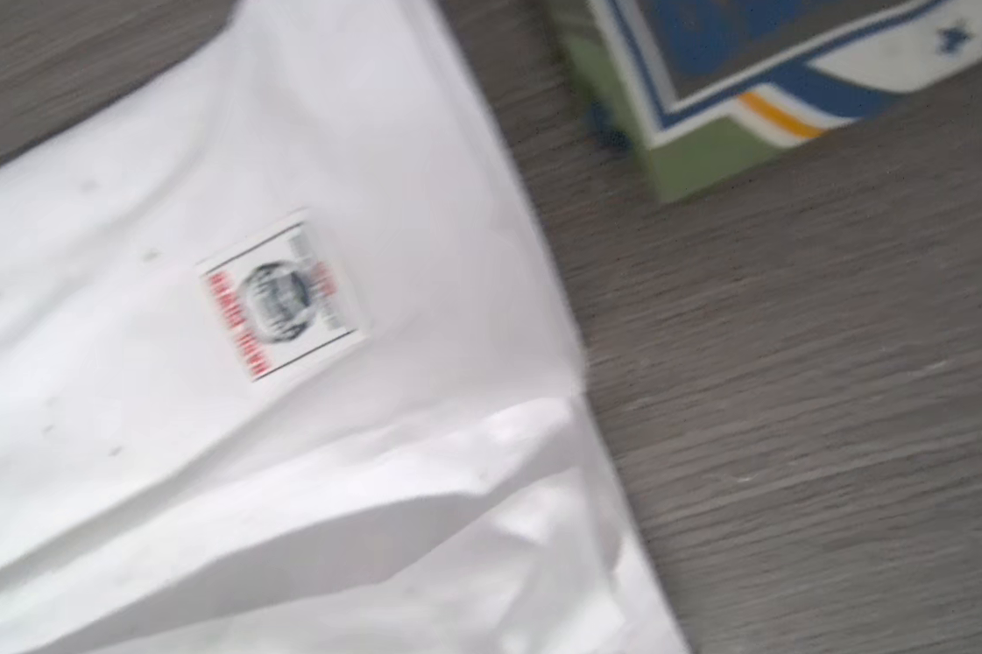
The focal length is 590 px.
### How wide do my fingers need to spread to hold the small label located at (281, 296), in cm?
3.7 centimeters

